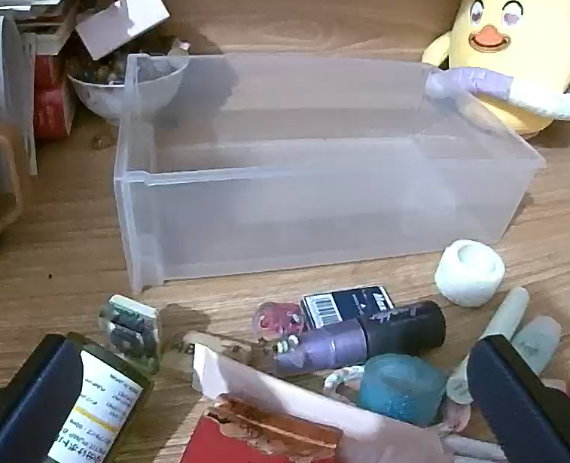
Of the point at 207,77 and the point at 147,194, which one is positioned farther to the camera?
the point at 207,77

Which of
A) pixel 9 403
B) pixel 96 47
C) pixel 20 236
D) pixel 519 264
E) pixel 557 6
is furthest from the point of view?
pixel 557 6

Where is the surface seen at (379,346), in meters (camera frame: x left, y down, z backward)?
(-0.045, 0.056, -0.215)

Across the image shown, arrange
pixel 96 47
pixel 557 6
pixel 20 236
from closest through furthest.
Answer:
pixel 20 236 < pixel 96 47 < pixel 557 6

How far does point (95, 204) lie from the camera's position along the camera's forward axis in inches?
11.88

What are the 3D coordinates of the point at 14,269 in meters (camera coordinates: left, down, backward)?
(0.164, 0.025, -0.247)

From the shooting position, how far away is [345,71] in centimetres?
36.2

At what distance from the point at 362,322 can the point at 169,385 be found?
9.8 centimetres

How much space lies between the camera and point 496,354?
9.6 cm

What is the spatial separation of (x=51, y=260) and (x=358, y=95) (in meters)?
0.275

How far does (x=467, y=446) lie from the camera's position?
18.4cm

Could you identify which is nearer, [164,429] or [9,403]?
[9,403]

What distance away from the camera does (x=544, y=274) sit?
0.295m

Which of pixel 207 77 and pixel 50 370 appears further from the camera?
pixel 207 77

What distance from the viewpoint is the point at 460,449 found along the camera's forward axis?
0.603 ft

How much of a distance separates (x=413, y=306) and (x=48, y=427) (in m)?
0.186

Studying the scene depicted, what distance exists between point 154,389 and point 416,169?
6.87 inches

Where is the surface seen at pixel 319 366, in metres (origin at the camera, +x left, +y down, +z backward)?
(-0.017, 0.064, -0.213)

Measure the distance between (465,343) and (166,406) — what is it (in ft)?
0.542

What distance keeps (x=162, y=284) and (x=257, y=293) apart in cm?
5.4

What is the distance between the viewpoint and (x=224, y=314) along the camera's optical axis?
0.806 ft

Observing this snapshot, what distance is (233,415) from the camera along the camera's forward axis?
0.174m

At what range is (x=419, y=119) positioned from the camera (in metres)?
0.405
